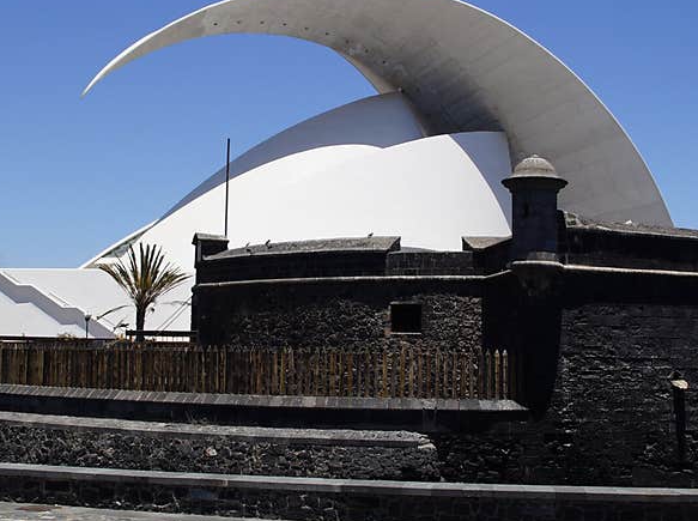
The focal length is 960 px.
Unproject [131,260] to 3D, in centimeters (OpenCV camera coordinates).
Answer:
(-749, 0, 3290)

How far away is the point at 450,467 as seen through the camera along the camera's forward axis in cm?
1281

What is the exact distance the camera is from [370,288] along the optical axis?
47.8 ft

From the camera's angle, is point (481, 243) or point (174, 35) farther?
point (174, 35)

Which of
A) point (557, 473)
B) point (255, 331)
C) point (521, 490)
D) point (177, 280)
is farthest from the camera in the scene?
point (177, 280)

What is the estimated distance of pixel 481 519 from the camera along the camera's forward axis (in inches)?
381

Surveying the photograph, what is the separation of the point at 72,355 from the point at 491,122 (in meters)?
25.5

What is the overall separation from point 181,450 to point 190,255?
2295cm

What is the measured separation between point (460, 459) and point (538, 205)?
141 inches

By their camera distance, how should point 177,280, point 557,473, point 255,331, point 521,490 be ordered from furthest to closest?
1. point 177,280
2. point 255,331
3. point 557,473
4. point 521,490

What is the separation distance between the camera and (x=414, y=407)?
12891 millimetres

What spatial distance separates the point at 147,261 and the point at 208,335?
1765cm

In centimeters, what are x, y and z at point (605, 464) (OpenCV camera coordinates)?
(338, 269, 1270)

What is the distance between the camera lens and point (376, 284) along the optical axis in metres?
14.5

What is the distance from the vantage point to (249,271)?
52.1 ft

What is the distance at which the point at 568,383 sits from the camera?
504 inches

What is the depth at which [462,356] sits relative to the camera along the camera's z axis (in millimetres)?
13148

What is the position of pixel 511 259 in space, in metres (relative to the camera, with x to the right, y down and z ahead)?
(2.25, -0.02, 13.32)

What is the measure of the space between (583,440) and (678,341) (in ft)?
6.33

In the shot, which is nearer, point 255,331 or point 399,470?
point 399,470

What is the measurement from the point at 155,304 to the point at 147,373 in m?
21.0

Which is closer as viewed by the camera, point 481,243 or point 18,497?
point 18,497

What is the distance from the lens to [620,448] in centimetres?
1275
